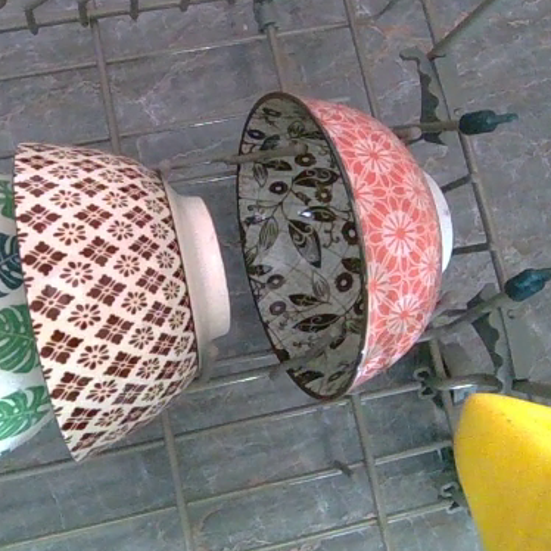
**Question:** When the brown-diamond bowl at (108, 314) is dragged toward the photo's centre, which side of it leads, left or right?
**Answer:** right

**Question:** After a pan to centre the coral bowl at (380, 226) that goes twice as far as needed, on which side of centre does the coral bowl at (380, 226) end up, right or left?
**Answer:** left

